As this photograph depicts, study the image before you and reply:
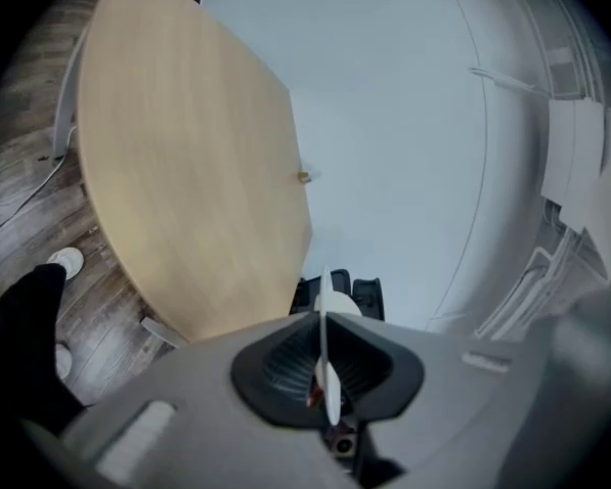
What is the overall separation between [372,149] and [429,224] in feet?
2.516

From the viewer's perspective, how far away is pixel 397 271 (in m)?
1.300

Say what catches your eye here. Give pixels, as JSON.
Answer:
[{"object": "plate", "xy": [325, 359]}]

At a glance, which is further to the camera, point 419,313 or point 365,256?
point 419,313

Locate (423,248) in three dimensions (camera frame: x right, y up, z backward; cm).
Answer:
(103.3, -4.0, -115.3)

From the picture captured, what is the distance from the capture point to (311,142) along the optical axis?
874 mm

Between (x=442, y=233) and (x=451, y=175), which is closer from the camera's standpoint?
(x=451, y=175)

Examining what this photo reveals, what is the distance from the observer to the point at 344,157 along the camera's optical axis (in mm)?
897

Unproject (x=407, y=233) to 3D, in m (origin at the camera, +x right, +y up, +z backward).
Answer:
(0.830, 0.083, -1.106)

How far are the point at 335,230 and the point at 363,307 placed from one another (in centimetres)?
59.1

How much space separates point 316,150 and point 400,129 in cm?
58.2

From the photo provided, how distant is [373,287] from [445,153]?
43.36 inches

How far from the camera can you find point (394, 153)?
0.837 meters

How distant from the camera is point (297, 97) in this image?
73.7cm

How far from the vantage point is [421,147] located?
782mm

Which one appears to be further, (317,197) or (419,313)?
(419,313)

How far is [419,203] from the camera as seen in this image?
0.972 meters

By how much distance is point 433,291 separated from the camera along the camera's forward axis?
1.397m
